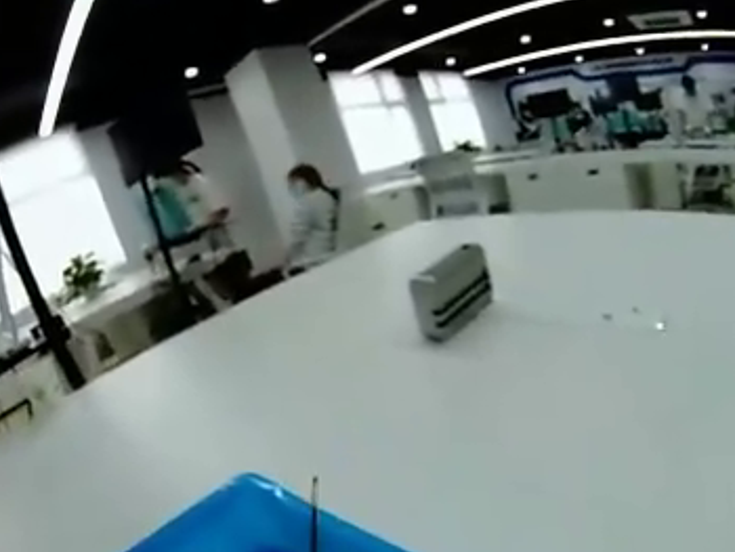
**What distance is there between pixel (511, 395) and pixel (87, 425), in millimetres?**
Straight line: 496 millimetres.

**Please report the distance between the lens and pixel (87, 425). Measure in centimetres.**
45.9 centimetres, roughly.

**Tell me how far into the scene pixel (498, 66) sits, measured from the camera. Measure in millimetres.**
Somewhere near 5820 millimetres.

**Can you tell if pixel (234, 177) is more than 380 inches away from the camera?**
nope

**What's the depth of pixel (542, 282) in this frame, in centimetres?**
Somewhere near 52.5 centimetres.

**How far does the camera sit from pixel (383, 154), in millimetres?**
About 5475 millimetres.

